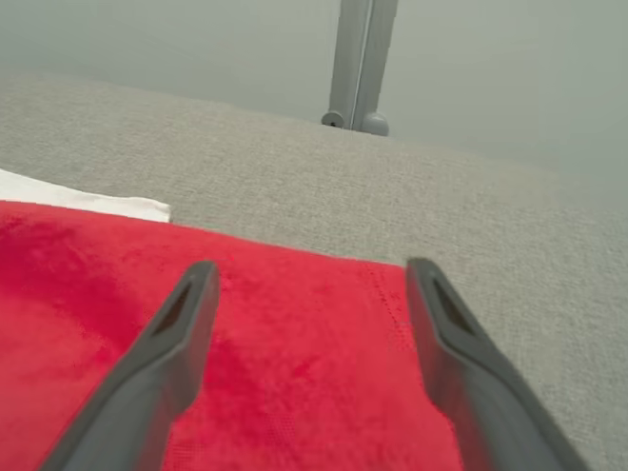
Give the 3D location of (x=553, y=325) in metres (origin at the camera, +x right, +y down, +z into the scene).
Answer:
(0.112, 0.043, 0.223)

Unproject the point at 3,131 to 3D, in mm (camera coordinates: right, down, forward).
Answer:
(-212, -71, 308)

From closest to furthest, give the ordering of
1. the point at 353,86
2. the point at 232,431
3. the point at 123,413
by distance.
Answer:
the point at 123,413
the point at 232,431
the point at 353,86

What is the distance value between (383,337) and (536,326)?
7.9 centimetres

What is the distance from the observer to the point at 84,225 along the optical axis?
190 mm

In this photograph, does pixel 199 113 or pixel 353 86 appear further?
pixel 353 86

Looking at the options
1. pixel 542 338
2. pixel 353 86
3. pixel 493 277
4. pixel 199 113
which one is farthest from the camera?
pixel 353 86

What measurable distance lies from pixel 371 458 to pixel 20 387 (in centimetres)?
12.5

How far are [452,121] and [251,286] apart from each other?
56.4 cm

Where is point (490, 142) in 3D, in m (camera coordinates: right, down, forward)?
(0.254, -0.134, 0.686)

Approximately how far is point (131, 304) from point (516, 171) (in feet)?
0.959

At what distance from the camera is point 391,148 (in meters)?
0.364

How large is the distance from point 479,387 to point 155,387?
52 mm

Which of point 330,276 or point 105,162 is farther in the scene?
point 105,162

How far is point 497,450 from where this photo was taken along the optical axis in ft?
0.215

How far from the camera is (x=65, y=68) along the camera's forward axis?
0.748 metres

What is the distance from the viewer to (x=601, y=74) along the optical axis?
0.600 metres

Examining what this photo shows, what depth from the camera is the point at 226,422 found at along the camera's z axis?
164mm

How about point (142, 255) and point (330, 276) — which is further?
point (330, 276)

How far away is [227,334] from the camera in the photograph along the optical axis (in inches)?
7.12

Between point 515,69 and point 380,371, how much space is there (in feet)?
1.860

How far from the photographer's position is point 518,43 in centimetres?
60.0

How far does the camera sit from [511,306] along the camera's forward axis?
0.753 feet
